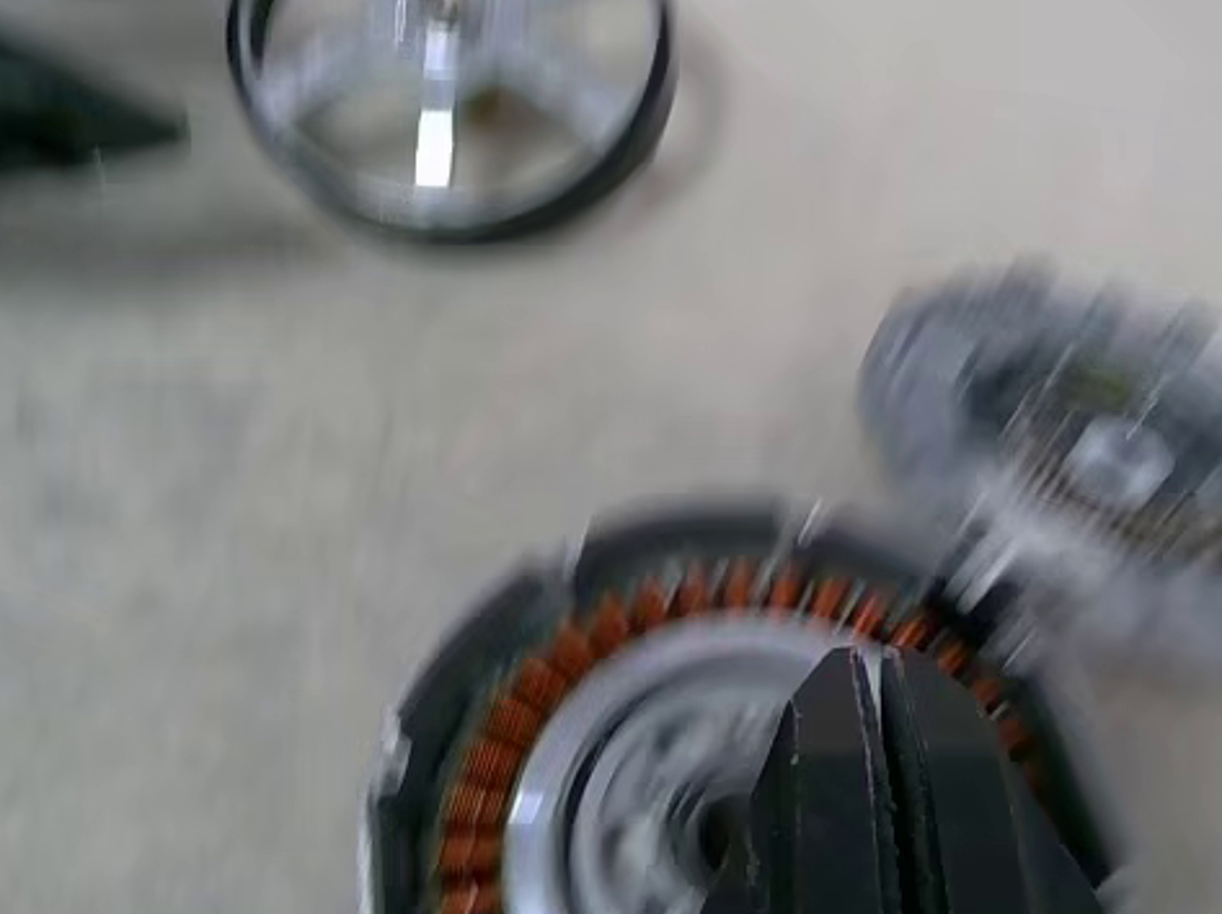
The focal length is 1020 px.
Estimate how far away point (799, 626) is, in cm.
13.6
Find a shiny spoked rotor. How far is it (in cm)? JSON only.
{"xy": [455, 76], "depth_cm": 19.1}
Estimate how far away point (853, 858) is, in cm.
6.8
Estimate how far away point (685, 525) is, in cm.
14.2
